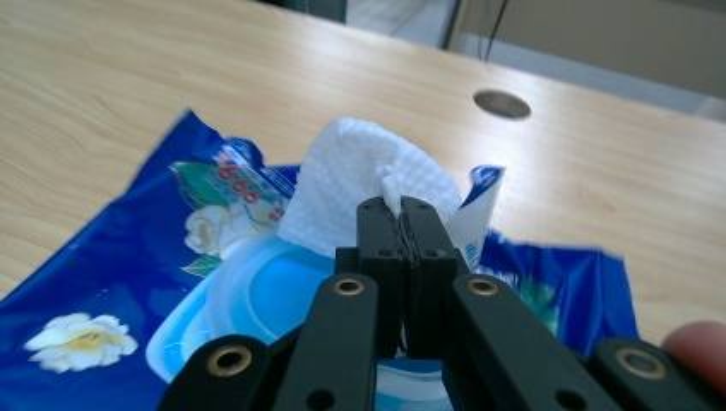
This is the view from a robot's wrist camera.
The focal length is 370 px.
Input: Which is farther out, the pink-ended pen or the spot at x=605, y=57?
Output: pink-ended pen not visible
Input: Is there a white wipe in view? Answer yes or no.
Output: yes
